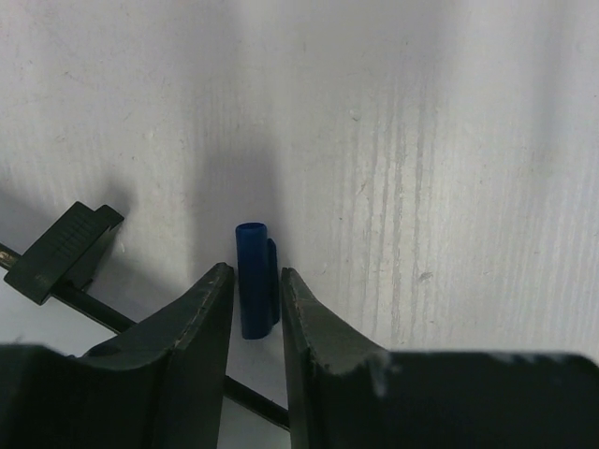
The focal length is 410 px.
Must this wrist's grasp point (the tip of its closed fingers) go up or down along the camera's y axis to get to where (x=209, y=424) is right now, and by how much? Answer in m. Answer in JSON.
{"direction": "down", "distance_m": 0.036}

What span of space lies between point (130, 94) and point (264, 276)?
0.248 feet

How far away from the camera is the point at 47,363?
36 millimetres

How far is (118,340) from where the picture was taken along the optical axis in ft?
0.262

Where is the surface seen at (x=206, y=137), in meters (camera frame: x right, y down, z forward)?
(-0.031, -0.029, 0.134)

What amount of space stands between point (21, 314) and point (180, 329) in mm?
99

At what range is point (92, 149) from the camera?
0.435ft

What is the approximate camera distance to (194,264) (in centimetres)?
14.5

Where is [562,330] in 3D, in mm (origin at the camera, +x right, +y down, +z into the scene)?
(101, 41, 161)

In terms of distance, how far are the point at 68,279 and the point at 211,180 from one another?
2.17 inches

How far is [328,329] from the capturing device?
88 mm

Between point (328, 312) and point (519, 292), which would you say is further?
point (519, 292)

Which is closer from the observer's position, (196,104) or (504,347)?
(196,104)

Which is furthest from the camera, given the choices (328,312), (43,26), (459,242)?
(459,242)

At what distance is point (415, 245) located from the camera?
148mm

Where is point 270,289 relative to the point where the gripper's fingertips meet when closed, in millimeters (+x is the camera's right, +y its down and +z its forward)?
(6, 5, -3)

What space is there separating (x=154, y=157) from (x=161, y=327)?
69mm

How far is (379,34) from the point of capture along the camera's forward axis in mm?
129

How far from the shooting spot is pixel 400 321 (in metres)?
0.156

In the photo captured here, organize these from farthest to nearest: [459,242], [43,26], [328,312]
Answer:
[459,242] > [43,26] > [328,312]

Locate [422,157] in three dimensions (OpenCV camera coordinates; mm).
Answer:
(41, -23, 140)

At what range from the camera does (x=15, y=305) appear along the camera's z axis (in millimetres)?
143

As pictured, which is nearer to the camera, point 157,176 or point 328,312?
point 328,312

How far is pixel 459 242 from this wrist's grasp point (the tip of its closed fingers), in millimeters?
74

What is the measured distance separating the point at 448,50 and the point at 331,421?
121 millimetres

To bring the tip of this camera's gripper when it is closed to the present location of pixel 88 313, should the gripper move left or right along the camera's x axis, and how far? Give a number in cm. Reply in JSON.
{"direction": "left", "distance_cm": 4.9}
